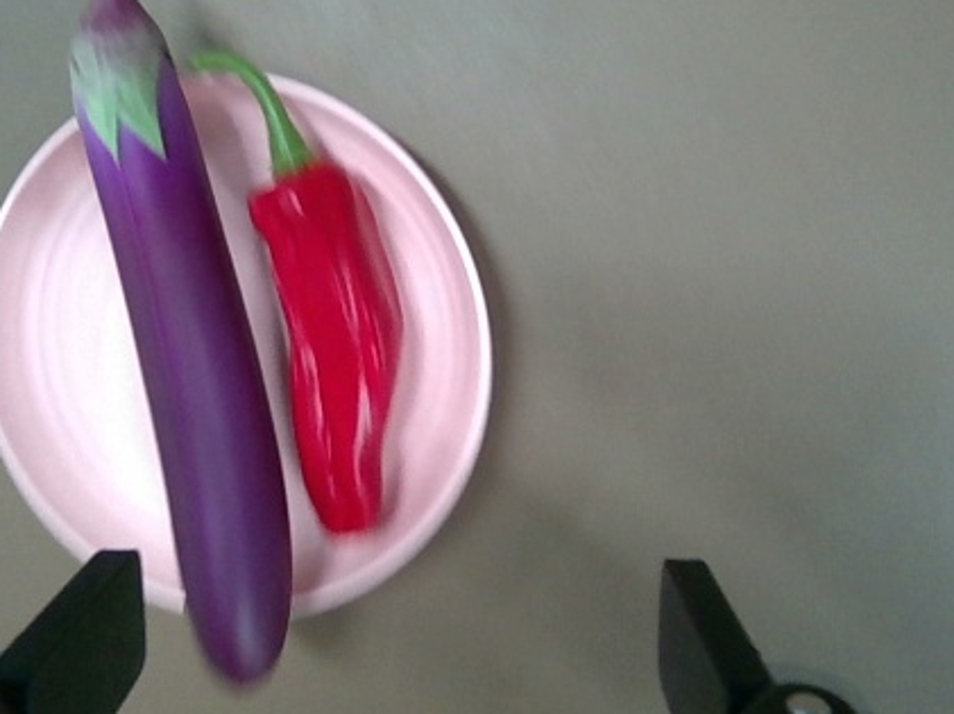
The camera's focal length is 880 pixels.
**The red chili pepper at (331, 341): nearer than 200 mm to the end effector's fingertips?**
Yes

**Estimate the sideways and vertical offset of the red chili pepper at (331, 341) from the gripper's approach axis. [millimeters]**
Left by 33 mm, up by 29 mm

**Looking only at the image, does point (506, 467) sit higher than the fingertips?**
Yes

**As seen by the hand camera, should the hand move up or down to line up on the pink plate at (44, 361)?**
Up

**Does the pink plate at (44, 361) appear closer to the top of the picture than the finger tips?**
Yes

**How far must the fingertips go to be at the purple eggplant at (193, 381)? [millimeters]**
Roughly 149 mm

